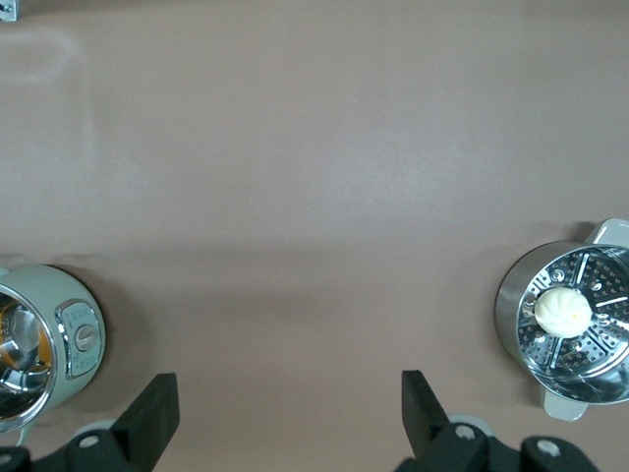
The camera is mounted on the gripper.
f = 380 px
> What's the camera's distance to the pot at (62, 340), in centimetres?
The distance from the camera to the pot at (62, 340) comes out to 55.9 cm.
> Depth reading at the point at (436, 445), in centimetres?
The z-distance from the camera to the point at (436, 445) is 10.1 cm.
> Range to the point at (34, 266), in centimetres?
In this image, the depth of the point at (34, 266) is roughly 62.9 cm.
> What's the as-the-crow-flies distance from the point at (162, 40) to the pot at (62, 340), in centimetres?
A string stretched from the point at (162, 40) to the pot at (62, 340) would measure 49.9 cm.
